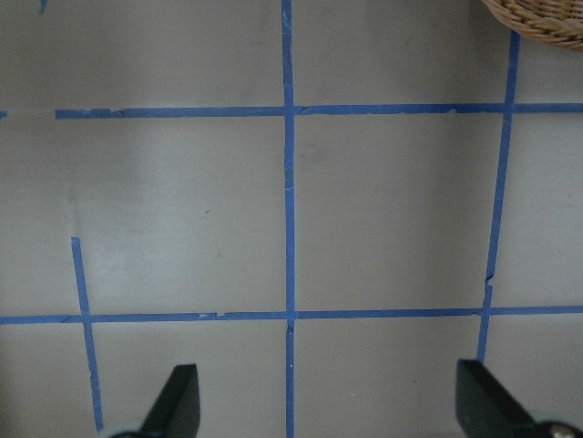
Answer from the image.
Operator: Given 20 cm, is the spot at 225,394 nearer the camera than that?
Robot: no
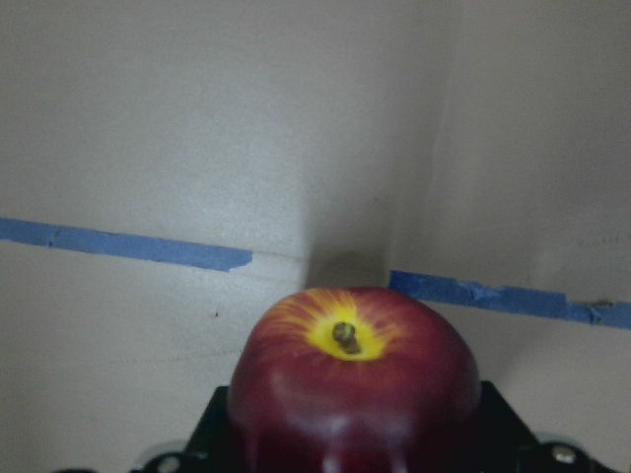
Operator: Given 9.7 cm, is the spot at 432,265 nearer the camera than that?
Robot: no
